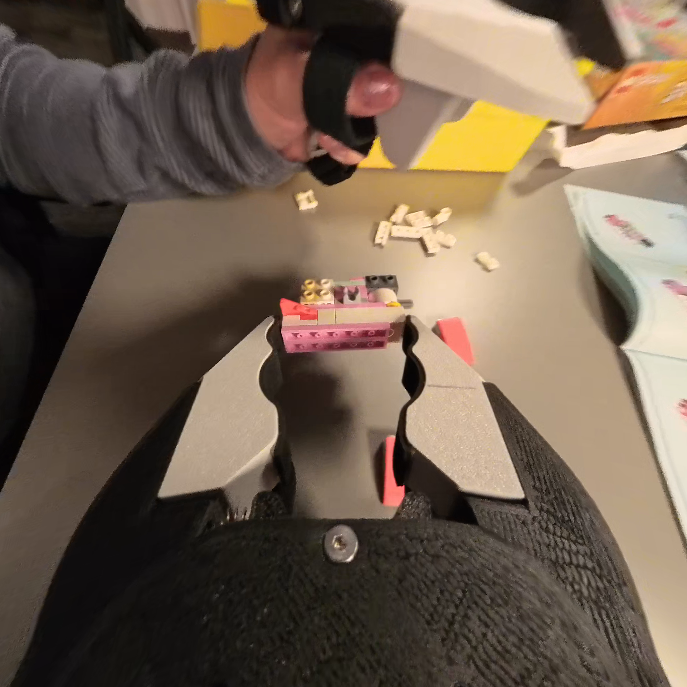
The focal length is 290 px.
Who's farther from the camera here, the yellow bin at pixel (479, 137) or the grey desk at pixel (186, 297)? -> The yellow bin.
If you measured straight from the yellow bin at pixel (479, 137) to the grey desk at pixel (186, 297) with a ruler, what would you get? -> 28.1 centimeters.
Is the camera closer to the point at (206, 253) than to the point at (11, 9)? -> Yep.
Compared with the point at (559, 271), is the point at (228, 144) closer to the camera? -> Yep.
